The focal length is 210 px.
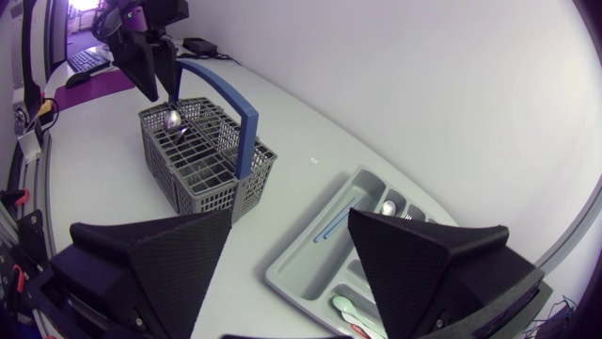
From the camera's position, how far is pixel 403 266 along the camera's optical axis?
5.7 centimetres

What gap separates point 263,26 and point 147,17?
76.8 centimetres

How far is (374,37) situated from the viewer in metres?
0.582

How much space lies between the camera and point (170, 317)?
1.89 inches

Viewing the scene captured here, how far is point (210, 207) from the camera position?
0.838 ft

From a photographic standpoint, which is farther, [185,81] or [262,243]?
[185,81]

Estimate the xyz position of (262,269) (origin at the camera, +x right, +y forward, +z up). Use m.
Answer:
(-0.045, 0.295, -0.170)

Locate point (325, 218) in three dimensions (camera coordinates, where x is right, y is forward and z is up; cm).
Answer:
(6.6, 40.7, -11.8)

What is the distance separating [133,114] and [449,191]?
1006 millimetres

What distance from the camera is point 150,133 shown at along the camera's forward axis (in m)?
0.270

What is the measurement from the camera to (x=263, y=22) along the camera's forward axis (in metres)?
0.824

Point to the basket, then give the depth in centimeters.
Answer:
(203, 161), 26.5 centimeters

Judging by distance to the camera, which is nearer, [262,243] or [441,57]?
[262,243]

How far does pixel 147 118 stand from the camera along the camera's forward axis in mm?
301

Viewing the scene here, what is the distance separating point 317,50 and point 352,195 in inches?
21.66

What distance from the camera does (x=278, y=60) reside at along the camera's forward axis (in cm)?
85.2

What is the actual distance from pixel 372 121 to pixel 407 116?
126 millimetres
